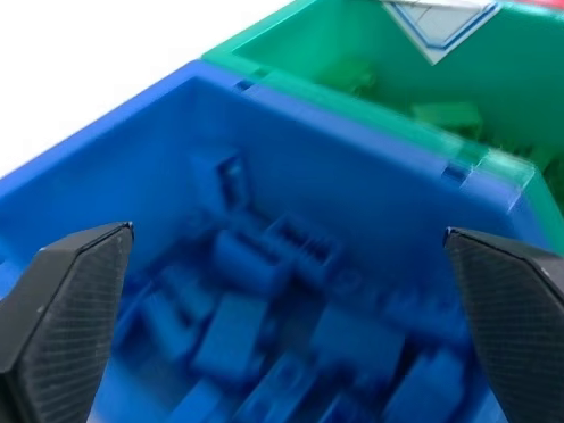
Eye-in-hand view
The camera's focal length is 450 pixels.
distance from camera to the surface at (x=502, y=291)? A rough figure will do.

8 centimeters

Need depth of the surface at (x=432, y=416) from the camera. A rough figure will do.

17 centimeters

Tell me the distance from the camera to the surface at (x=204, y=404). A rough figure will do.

18 centimeters

